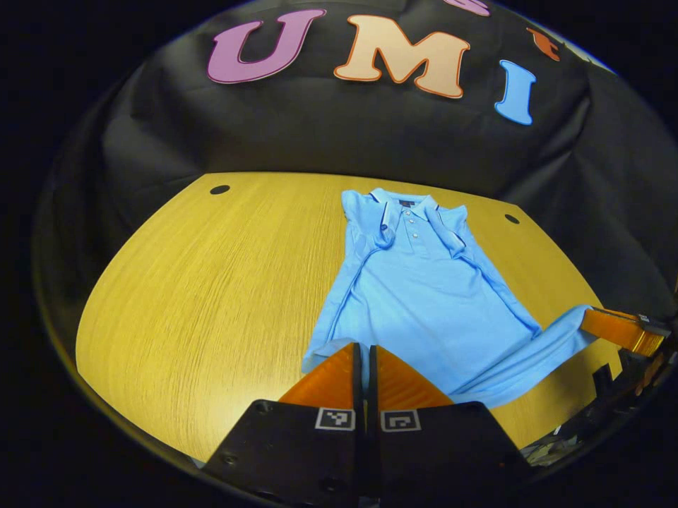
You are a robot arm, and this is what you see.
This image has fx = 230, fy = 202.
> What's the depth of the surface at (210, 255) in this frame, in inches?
I'd say 13.0 inches.
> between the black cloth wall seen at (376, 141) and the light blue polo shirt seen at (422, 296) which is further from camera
The black cloth wall sits farther back.
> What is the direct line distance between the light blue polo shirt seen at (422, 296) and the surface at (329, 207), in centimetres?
Approximately 28.6 centimetres.
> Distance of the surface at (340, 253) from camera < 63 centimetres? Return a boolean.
true
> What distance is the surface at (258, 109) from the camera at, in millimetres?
Close to 438 millimetres.
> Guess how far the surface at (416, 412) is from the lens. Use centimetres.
Maybe 6.1 centimetres.
